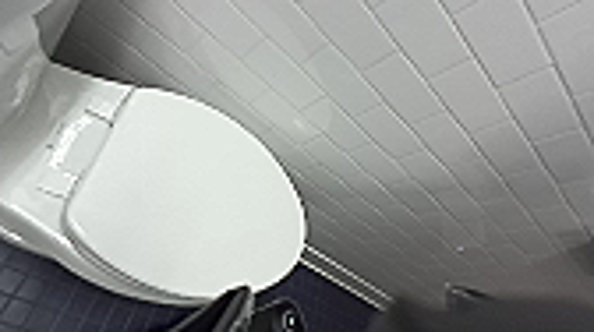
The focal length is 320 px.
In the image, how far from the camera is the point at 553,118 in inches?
20.47

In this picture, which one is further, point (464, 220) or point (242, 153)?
point (464, 220)

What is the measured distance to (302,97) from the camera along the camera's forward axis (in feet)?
2.033

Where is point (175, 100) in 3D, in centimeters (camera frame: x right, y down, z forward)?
(-21.8, -13.8, 58.4)

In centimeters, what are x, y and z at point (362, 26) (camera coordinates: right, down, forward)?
(10.6, -22.7, 48.1)

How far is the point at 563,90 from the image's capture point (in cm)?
47.9

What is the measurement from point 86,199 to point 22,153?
112 millimetres

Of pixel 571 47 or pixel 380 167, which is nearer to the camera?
pixel 571 47

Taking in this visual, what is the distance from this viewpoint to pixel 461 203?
0.763 meters

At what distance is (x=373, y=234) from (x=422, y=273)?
0.309m

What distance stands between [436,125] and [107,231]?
22.75 inches

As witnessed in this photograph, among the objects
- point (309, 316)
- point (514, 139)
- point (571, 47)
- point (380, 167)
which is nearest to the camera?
point (571, 47)

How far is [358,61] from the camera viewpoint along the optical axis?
52.9cm

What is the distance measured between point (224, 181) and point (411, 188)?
451mm

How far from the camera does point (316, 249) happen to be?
120.7cm

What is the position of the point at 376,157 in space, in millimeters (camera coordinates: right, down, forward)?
(187, -40, 706)

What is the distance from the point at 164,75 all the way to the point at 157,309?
0.636 metres

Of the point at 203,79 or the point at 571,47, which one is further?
the point at 203,79

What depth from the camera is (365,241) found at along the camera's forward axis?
3.468 ft

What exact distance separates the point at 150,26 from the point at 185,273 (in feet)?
1.461

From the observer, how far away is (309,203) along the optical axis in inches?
37.20

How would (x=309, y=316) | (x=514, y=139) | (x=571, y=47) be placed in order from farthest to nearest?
(x=309, y=316), (x=514, y=139), (x=571, y=47)

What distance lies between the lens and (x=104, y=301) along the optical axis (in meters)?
0.814
